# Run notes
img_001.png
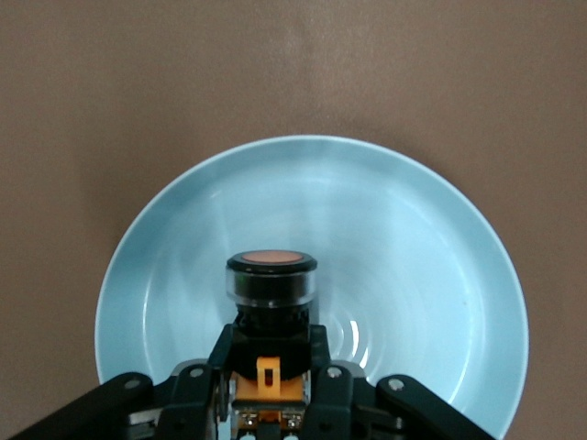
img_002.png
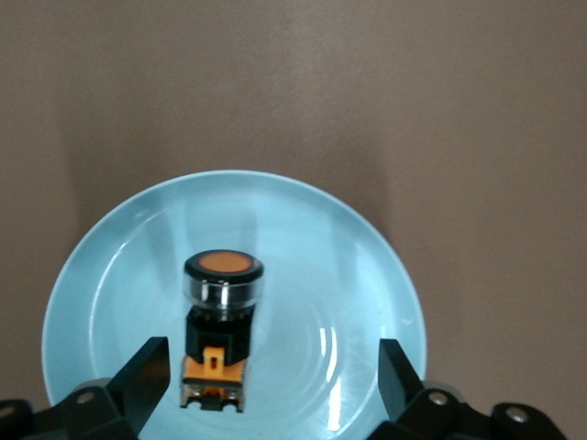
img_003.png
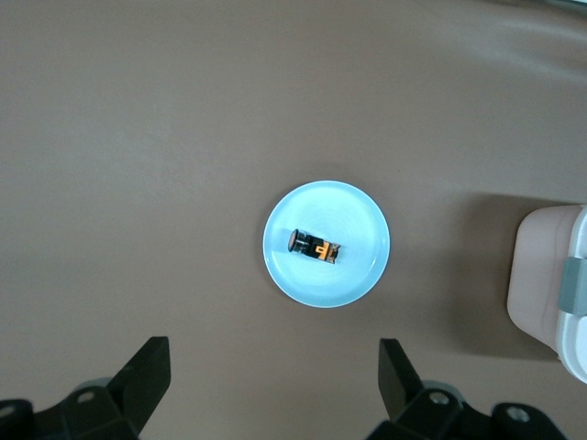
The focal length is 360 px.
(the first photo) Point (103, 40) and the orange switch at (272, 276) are 0.13 m apart.
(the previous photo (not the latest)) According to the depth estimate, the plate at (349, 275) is 0.18 m from the camera.
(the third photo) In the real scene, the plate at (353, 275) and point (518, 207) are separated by 0.28 m, point to point.
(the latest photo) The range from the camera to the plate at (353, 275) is 0.54 m.
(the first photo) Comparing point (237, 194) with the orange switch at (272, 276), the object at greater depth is point (237, 194).
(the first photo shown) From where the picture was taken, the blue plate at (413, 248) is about 0.16 m away.
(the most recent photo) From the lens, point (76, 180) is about 0.51 m away.
